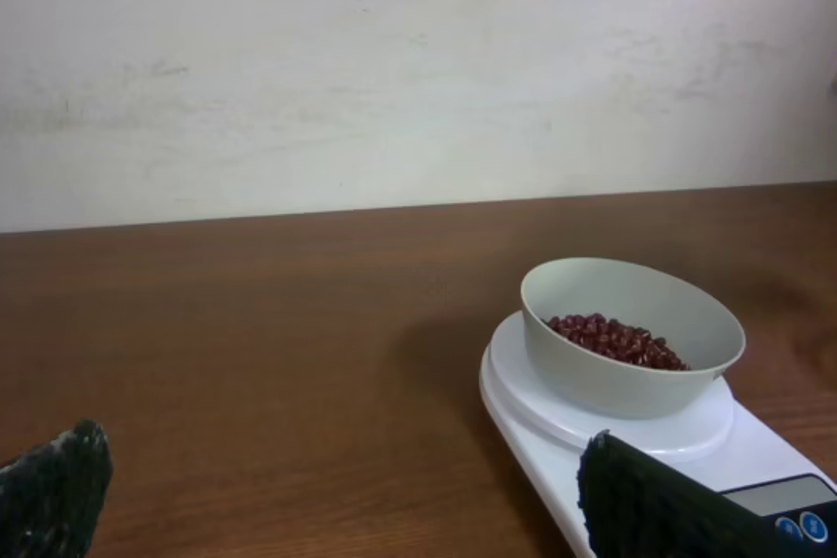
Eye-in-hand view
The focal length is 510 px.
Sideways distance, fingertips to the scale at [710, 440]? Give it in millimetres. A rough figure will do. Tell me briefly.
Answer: Approximately 193 millimetres to the right.
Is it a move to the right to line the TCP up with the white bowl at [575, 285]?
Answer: yes
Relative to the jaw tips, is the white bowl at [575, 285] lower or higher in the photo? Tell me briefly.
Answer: The white bowl at [575, 285] is higher in the photo.
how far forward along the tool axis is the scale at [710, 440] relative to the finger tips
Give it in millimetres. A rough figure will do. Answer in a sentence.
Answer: That'd be 133 millimetres.
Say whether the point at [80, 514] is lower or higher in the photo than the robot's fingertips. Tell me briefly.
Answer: In the photo, the point at [80, 514] appears lower than the robot's fingertips.
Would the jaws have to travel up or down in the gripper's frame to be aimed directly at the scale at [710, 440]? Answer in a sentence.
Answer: To aim directly at the scale at [710, 440], the end effector must shift, in its own frame, down.
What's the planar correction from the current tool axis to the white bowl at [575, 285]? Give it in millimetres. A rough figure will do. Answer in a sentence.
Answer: Move 154 millimetres to the right and 85 millimetres down.
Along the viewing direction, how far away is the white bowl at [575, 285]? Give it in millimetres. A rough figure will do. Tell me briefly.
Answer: Estimated at 348 millimetres.
